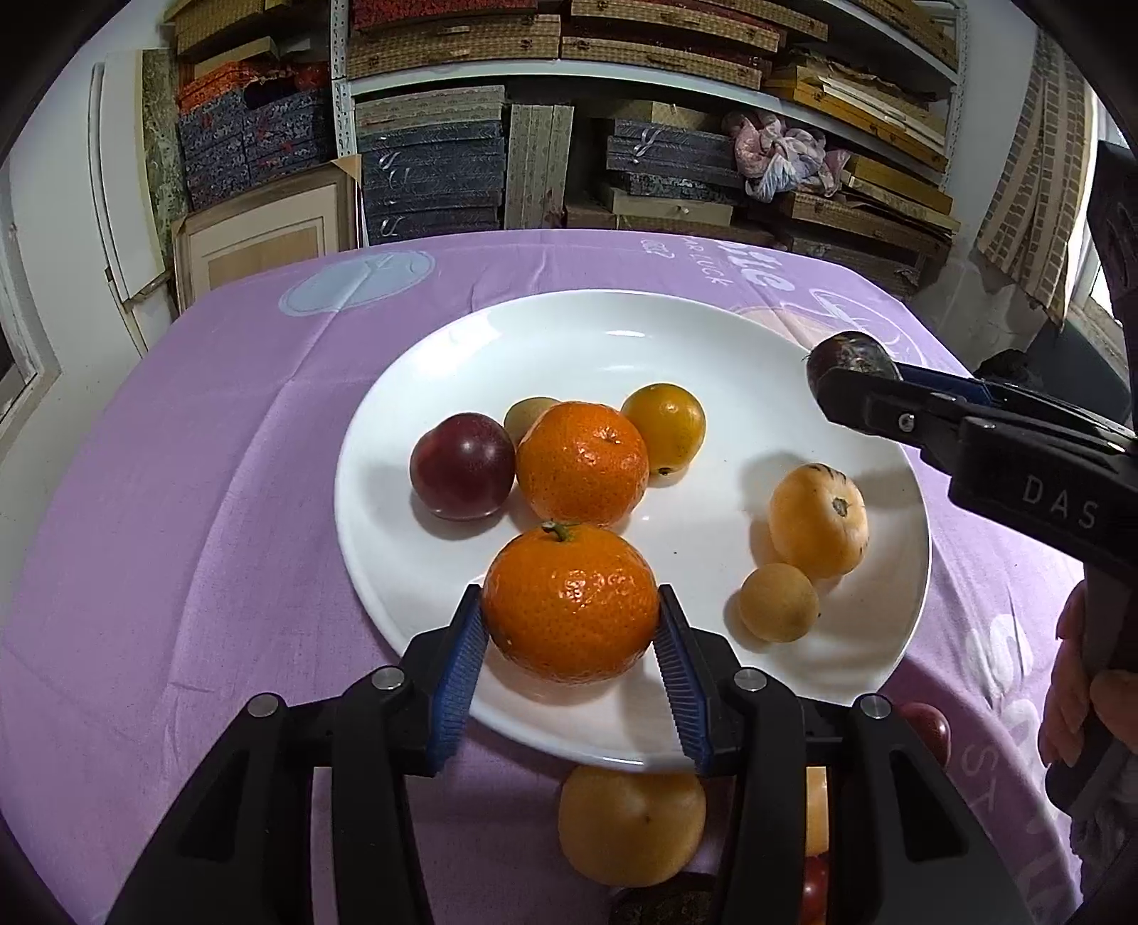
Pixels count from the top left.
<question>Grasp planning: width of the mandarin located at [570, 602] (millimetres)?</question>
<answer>~44 mm.</answer>
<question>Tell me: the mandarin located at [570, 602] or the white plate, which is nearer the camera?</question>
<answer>The mandarin.</answer>
